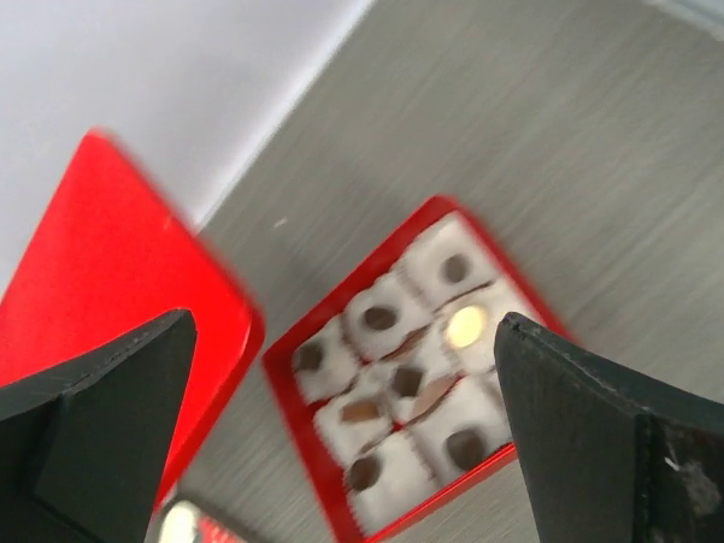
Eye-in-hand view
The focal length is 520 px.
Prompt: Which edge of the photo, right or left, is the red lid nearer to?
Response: left

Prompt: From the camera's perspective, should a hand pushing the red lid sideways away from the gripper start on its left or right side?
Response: right

